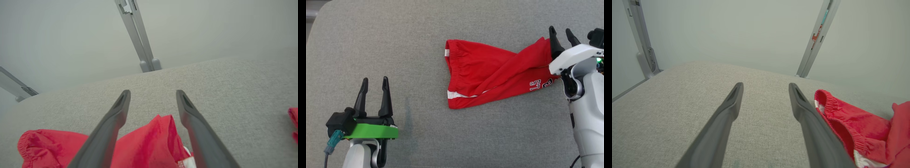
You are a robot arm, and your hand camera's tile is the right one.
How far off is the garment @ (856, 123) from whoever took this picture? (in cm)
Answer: 21.8 cm
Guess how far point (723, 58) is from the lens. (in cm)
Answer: 72.7 cm
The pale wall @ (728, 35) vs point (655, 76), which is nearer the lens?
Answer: point (655, 76)
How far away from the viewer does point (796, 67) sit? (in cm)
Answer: 72.1 cm
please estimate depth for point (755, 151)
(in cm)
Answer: 17.5 cm
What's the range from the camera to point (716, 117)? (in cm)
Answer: 7.0 cm
